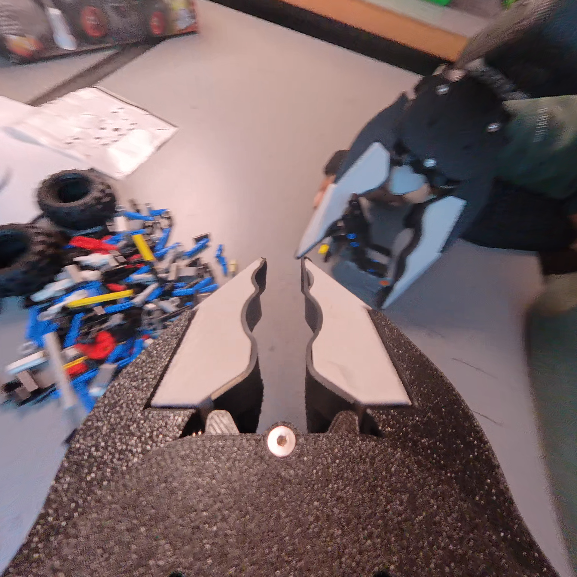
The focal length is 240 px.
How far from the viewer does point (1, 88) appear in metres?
0.274

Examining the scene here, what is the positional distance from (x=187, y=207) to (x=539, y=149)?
372 mm

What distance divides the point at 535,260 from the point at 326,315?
0.332 meters

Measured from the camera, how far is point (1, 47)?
0.283 m

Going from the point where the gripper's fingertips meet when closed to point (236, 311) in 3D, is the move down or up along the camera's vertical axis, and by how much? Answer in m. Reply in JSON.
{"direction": "down", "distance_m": 0.023}

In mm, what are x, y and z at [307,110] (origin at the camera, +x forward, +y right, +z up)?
(347, 28, 256)

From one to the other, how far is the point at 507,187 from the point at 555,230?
7.2 cm

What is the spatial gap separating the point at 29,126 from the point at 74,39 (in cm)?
17.2

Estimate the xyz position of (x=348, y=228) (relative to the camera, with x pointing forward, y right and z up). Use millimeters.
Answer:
(191, 47, 47)

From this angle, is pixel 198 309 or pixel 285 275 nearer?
pixel 198 309

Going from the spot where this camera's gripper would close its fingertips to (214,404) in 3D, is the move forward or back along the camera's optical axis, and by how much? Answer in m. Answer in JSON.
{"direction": "back", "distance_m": 0.089}

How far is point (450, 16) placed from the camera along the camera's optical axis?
17.09 inches

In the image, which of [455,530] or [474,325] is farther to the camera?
[474,325]

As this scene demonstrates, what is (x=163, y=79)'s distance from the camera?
32.8 centimetres

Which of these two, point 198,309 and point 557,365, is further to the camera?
point 557,365

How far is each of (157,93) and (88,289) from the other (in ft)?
0.933

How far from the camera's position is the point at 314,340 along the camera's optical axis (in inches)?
3.29

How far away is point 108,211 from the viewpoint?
208 millimetres

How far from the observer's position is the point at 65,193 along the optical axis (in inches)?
8.24

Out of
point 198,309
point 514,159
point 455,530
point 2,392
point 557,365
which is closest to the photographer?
point 455,530

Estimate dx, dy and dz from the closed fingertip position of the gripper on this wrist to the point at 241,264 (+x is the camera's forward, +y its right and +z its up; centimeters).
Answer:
(6.8, -4.3, 0.8)

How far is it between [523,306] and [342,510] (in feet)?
1.018

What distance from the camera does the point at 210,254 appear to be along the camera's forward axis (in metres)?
0.221

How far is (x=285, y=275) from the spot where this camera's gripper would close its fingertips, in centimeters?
7.0

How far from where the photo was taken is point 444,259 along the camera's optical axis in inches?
10.27

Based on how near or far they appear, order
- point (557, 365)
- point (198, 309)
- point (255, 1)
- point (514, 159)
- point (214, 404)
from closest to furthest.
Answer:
1. point (214, 404)
2. point (198, 309)
3. point (557, 365)
4. point (514, 159)
5. point (255, 1)

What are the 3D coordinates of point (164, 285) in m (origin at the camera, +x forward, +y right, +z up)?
(0.187, -0.096, 0.002)
